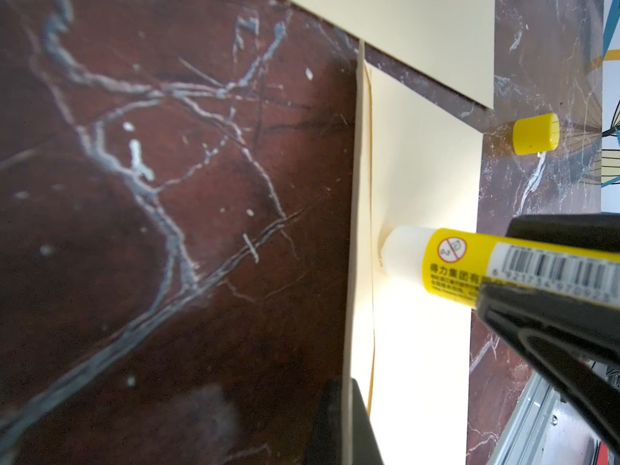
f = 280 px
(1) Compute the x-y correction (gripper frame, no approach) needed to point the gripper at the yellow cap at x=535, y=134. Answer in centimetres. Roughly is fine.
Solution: You'd move 15 centimetres to the right and 5 centimetres up.
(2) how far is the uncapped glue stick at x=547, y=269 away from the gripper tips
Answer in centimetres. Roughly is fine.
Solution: My estimate: 7 centimetres.
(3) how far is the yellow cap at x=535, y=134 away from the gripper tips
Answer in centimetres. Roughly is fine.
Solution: My estimate: 22 centimetres.
